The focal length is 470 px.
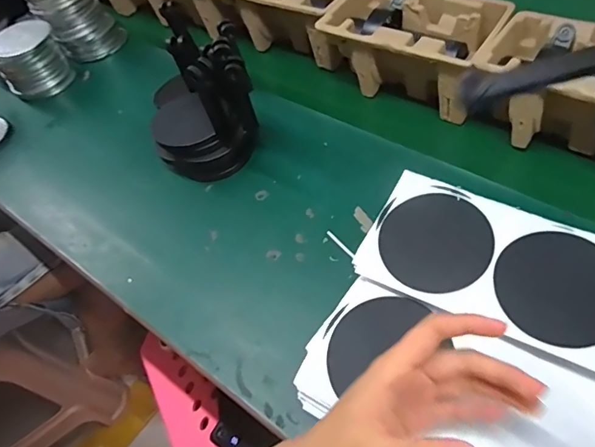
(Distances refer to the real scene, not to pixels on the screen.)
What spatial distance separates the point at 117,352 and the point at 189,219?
0.677 m

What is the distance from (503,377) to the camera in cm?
26.3

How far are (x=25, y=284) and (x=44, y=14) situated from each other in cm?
44.9

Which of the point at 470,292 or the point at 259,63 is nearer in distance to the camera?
the point at 470,292

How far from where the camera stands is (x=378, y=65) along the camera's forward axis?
1.999 ft

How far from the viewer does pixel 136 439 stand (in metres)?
1.219

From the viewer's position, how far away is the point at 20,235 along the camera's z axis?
2.867 feet

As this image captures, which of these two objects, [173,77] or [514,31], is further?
[173,77]

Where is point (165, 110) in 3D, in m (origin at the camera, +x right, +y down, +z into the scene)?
(-0.166, -0.148, 0.619)

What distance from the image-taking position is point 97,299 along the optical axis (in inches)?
42.82

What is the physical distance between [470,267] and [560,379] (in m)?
0.099

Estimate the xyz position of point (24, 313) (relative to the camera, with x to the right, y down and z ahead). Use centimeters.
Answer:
(-47.4, 15.6, 90.5)

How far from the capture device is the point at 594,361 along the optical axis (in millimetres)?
300

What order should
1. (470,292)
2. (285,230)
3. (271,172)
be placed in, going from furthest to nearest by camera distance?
(271,172), (285,230), (470,292)

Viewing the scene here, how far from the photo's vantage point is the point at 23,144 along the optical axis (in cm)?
78.3

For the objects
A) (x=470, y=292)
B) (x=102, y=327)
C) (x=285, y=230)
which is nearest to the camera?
(x=470, y=292)

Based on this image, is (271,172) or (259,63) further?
(259,63)

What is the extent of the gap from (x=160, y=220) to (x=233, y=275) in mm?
145

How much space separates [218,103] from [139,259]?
20.3 cm

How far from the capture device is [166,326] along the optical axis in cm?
51.1

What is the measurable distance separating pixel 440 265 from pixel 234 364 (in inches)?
8.90

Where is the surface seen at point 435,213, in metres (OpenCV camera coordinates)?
(0.122, -0.009, 0.397)

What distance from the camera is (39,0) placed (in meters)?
0.781
